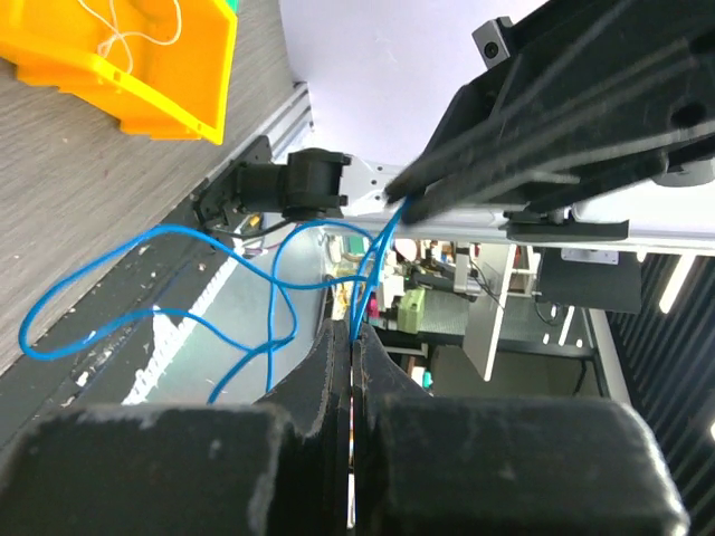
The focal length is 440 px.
more distant: point (x=165, y=188) or point (x=215, y=126): Point (x=165, y=188)
foreground pick, point (x=408, y=64) vs point (x=631, y=89): Point (x=631, y=89)
Distance (point (x=340, y=514), point (x=91, y=251)): 35.4 cm
measured depth of point (x=340, y=514): 7.3 cm
point (x=91, y=251) camera range: 35.1 cm
